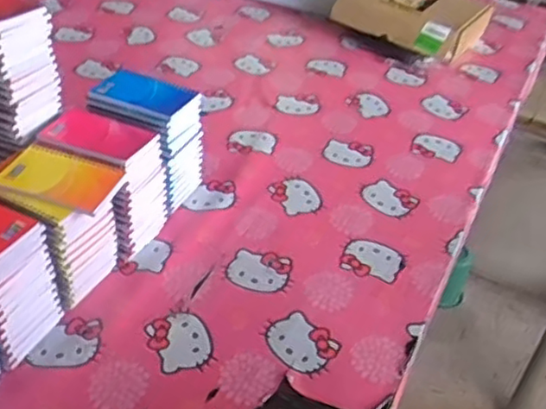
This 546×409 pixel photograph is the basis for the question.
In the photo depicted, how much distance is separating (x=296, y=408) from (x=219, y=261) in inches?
9.41

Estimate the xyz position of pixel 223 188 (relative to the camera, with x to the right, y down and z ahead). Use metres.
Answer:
(-0.076, -0.024, 1.005)

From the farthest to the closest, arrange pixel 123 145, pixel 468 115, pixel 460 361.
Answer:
pixel 460 361 → pixel 468 115 → pixel 123 145

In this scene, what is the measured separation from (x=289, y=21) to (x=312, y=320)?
94.7cm

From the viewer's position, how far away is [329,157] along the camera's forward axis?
1121mm

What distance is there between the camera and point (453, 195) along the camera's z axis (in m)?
1.070

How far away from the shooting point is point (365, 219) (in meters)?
0.984

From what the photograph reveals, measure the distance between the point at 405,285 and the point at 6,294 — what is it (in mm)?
501

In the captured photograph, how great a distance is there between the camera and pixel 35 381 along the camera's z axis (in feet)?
2.304

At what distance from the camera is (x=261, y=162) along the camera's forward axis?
108.4 centimetres

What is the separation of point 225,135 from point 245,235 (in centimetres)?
26.9

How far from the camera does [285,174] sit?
3.480ft

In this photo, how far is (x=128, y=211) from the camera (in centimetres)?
82.5

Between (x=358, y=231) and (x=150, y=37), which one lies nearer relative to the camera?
(x=358, y=231)

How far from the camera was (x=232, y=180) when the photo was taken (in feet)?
3.353

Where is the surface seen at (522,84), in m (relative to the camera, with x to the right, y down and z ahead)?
(0.557, -0.268, 1.507)

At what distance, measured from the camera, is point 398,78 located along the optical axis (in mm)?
1415

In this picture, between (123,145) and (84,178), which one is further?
(123,145)

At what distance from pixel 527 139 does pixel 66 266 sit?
177.9 centimetres

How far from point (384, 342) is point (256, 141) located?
45.5 centimetres

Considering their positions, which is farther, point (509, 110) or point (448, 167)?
point (509, 110)

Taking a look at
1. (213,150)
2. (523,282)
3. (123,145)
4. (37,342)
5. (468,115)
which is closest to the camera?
(37,342)

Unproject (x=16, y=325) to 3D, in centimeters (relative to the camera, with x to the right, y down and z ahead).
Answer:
(-27.7, 13.1, 70.2)
